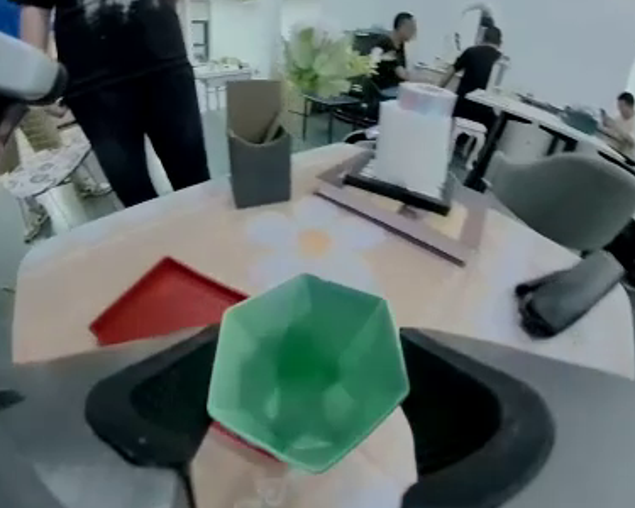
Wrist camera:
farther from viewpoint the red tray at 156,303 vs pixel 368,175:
pixel 368,175
